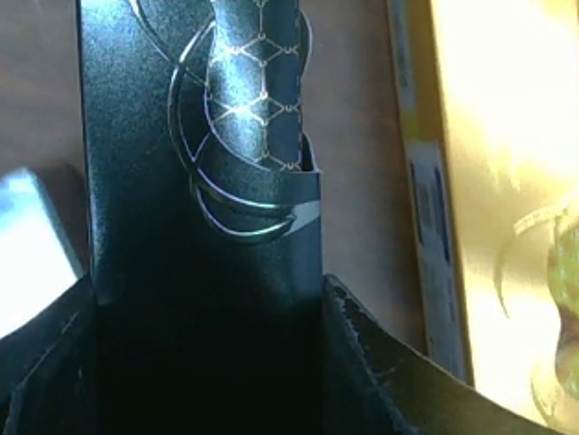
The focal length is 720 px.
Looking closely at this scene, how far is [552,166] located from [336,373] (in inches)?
3.44

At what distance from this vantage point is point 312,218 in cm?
12.4

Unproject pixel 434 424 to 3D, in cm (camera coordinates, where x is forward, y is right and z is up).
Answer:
(7.7, 1.5, -2.2)

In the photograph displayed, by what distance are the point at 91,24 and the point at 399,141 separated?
11.9cm

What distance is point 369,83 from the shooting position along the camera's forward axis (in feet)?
0.69

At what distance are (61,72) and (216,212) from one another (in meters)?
0.11

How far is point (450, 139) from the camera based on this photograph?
6.61 inches

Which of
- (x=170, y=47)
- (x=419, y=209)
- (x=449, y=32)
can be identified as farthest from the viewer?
(x=419, y=209)

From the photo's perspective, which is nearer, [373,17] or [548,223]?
[548,223]

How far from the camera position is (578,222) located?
17.2cm

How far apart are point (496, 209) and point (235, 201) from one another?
0.250 feet

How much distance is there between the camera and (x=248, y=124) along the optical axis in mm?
119

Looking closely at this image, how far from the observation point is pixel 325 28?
0.21 metres

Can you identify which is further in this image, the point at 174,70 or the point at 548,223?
the point at 548,223

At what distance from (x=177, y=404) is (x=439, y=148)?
0.291 feet

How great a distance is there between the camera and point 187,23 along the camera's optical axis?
4.56 inches

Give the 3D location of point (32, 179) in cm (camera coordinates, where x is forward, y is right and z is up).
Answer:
(17.0, -6.2, 0.9)

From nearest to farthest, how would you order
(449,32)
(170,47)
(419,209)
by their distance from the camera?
(170,47) < (449,32) < (419,209)

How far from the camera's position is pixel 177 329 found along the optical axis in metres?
0.12

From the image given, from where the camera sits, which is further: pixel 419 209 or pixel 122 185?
pixel 419 209

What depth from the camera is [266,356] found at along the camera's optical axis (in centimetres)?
12.5

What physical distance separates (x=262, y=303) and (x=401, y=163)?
0.10 m

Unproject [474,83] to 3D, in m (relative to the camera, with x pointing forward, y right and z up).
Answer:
(0.166, 0.043, 0.031)
